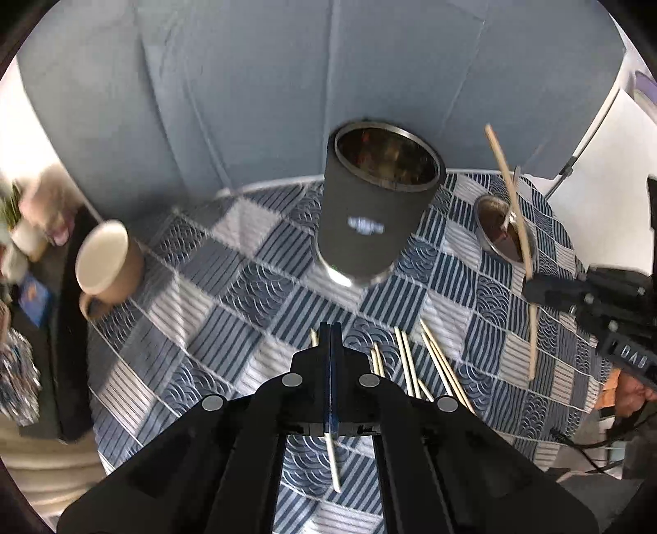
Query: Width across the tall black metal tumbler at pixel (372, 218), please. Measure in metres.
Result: 0.099
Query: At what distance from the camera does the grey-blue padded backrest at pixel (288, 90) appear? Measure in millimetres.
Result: 238
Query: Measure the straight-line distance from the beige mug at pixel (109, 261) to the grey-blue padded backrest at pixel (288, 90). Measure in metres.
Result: 0.313
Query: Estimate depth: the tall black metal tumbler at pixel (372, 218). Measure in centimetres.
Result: 21.6
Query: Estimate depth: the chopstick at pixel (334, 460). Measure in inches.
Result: 8.8
